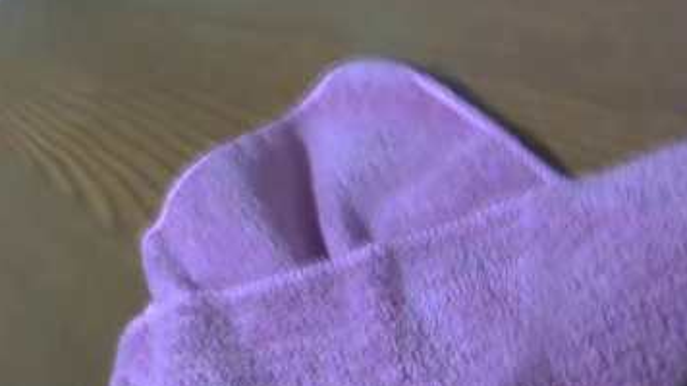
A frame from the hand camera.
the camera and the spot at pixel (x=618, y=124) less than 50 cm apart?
Yes

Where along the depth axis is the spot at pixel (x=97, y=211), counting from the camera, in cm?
About 35.7 cm

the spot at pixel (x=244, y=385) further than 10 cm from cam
Yes

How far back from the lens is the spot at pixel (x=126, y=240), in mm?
About 328 mm

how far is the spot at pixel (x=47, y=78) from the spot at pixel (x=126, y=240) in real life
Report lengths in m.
About 0.253 m

